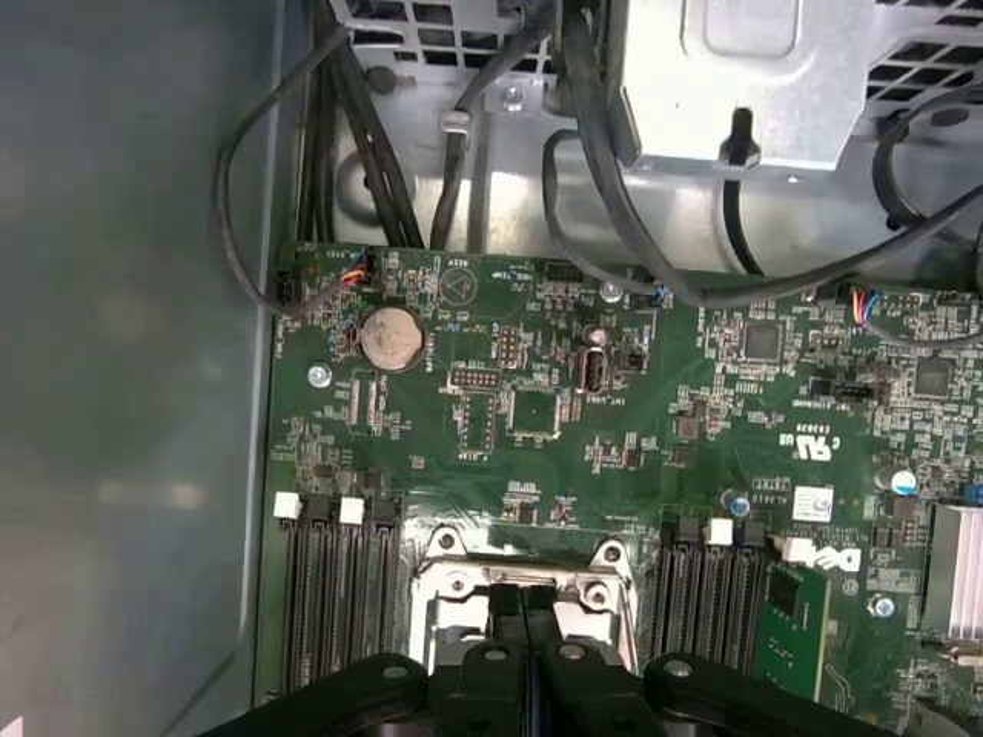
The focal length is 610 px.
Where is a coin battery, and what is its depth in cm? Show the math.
Pixel: (389, 333)
Edges: (390, 307), (390, 370)
Apparent size = 370 - 307 = 63 px
Physical size ≈ 2.0 cm
Depth = focal length · physical size / apparent size = 610 · 2.0 / 63 = 19.4 cm
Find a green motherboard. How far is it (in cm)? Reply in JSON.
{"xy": [616, 444], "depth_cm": 20.4}
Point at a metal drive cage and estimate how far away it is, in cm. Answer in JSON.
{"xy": [751, 76], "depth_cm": 11.8}
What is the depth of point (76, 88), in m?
0.103
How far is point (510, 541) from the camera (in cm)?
20.5
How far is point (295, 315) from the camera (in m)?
0.188
